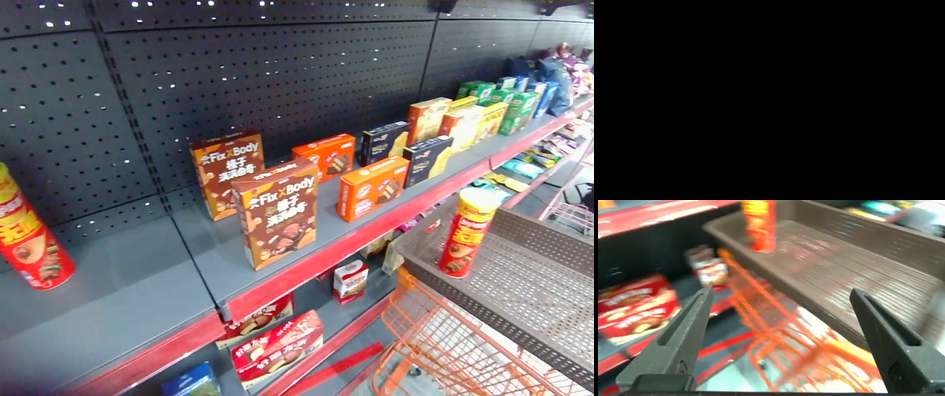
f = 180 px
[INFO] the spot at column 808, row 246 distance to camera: 54.3 cm.
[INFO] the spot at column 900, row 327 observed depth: 8.7 cm.
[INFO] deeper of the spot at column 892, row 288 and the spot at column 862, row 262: The spot at column 862, row 262.
